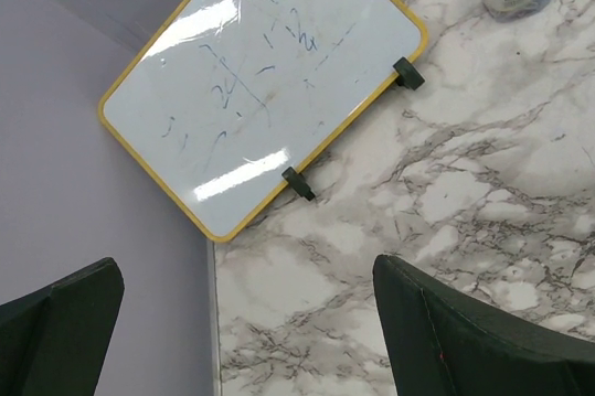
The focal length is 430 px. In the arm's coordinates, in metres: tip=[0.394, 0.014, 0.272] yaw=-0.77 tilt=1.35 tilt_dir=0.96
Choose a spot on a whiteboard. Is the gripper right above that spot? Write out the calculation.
Whiteboard: pixel (289, 36)
Spot straight below the gripper: (437, 342)
Offset right in the image: about -0.072 m
Offset up in the image: about 0.288 m
Image right, in the arm's axes = (cos(yaw), sin(yaw)) = (cos(-0.77), sin(-0.77)) = (0.718, -0.696)
Image up, in the arm's axes = (-sin(yaw), cos(yaw)) = (0.696, 0.718)
Move = offset right * image right + offset up * image up = -0.072 * (0.718, -0.696) + 0.288 * (0.696, 0.718) = (0.149, 0.257) m
New position = tip + move = (0.394, 0.014) + (0.149, 0.257) = (0.543, 0.271) m
Length of the move = sqrt(0.149^2 + 0.257^2) = 0.297 m
Lined up (within 0.02 m)? 0.297 >= 0.02, so no
